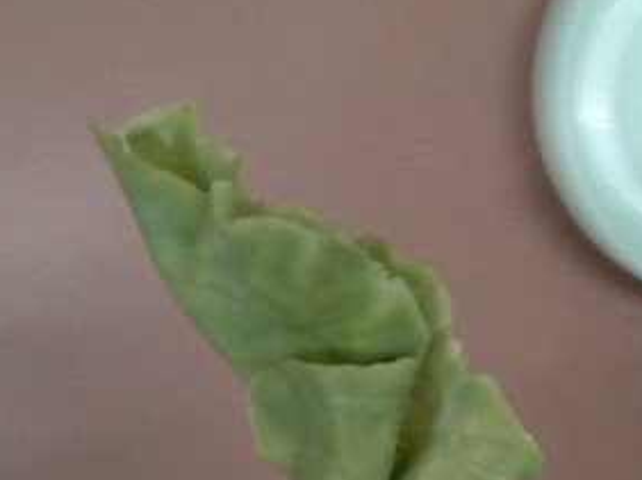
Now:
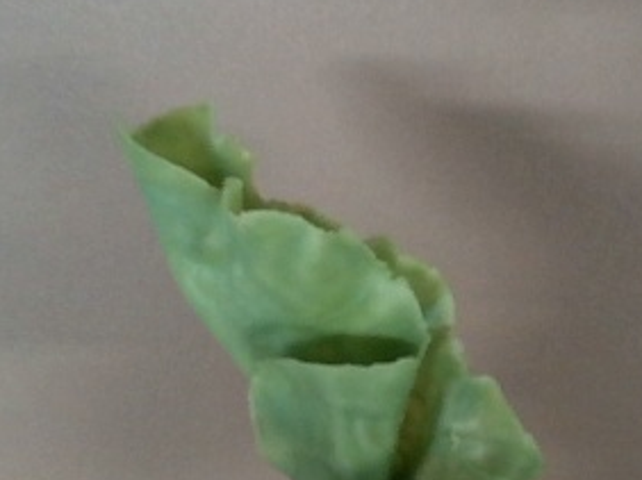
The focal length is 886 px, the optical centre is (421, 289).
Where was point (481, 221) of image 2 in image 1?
[60, 394]
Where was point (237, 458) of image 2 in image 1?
out of view
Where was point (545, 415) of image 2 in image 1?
out of view
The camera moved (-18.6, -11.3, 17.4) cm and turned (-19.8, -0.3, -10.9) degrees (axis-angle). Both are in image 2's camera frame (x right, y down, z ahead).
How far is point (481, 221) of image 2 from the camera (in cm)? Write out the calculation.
Match in image 1: (60, 394)
Lens distortion: small
With the camera's turn undone = (60, 394) rotated by (19.8, 0.3, 10.9) degrees = (70, 13)
Shift in x = 70 - 481 = -411 px
Pixels from centre = 70 - 421 = -351 px
Depth = (focal length × move right - pixels from centre × move ahead) / shift = (886 × (-18.6) - (-351) × 17.4) / (-411) = (-16479.6 - (-6107.4)) / (-411) = -10372.2 / (-411) = 25.2 cm
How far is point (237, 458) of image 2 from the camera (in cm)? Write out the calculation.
Match in image 1: out of view, so can't triangulate
Depth by eye ≈ 29.1 cm
